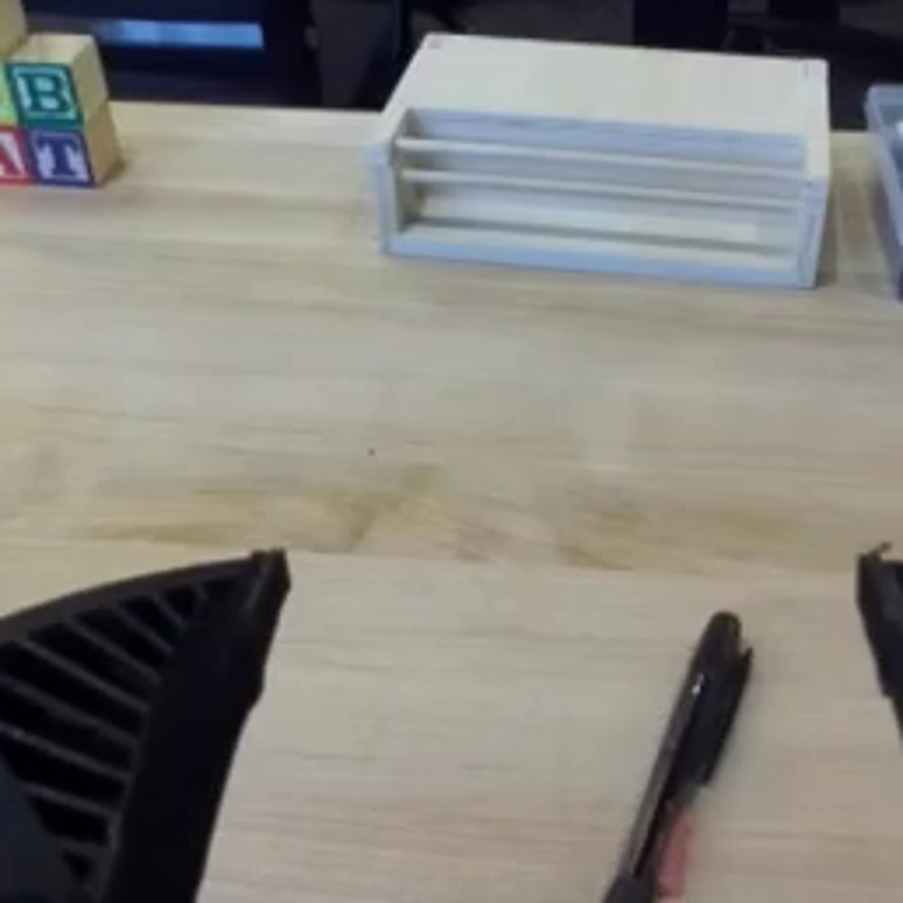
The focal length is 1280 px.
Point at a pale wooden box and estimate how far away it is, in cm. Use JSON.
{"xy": [565, 155], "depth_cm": 53.2}
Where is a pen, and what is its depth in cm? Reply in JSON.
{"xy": [691, 750], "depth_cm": 34.4}
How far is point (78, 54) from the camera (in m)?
0.556
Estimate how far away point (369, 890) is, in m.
0.319
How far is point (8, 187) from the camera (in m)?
0.586
